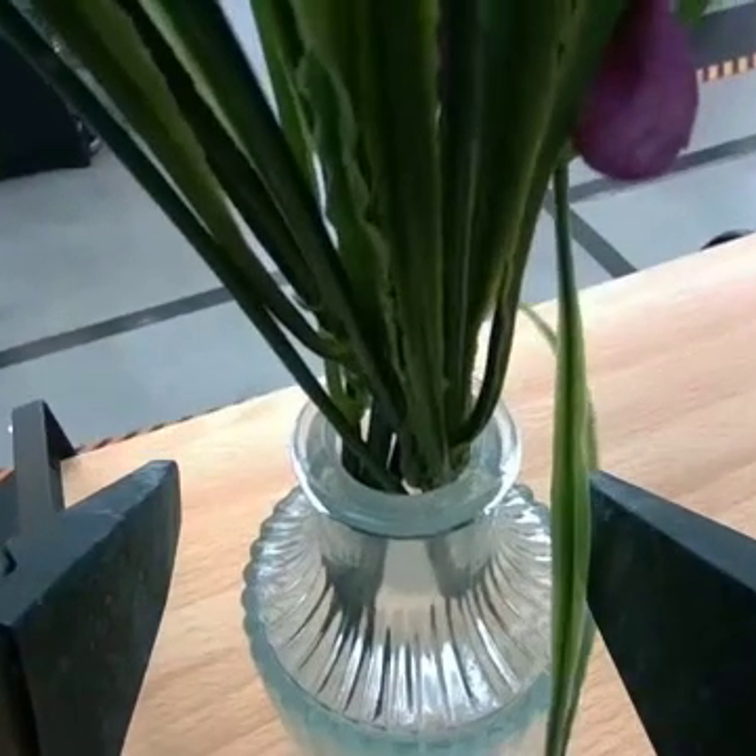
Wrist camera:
If a text caption were centered exactly between the small green potted plant at column 355, row 171 and the purple flower at column 637, row 118, on which side of the caption would the purple flower at column 637, row 118 be: right or left? Answer: right
Which side, right or left, should the arm veer to deliberately nudge the purple flower at column 637, row 118? Answer: right
If a scanner read this picture from top to bottom, which of the small green potted plant at column 355, row 171 or the vase at column 393, row 580 would get scanned last? Answer: the vase
Should the photographer's focus distance for the vase at column 393, row 580 be set nearer or farther compared with that for the small green potted plant at column 355, row 171? Answer: farther
Moving at the same steady speed straight from the camera, which could the gripper reach last, the purple flower at column 637, row 118 or the vase at column 393, row 580? Answer: the vase
In a top-to-bottom list of what's in the photo, would the purple flower at column 637, row 118 be placed after the vase at column 393, row 580? Answer: no
